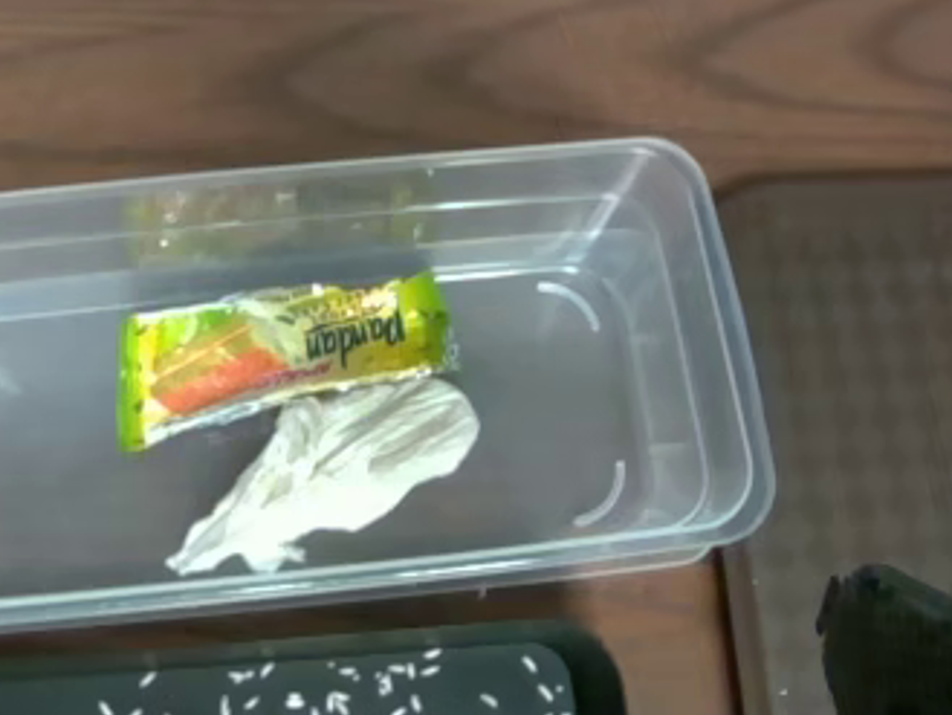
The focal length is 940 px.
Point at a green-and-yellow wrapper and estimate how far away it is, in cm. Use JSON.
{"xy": [285, 357], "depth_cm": 37.0}
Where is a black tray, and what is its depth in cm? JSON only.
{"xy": [585, 667], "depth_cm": 35.4}
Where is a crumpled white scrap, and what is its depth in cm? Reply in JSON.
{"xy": [325, 479], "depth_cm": 34.8}
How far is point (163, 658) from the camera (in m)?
0.356
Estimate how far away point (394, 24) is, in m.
0.454
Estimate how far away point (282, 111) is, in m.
0.439
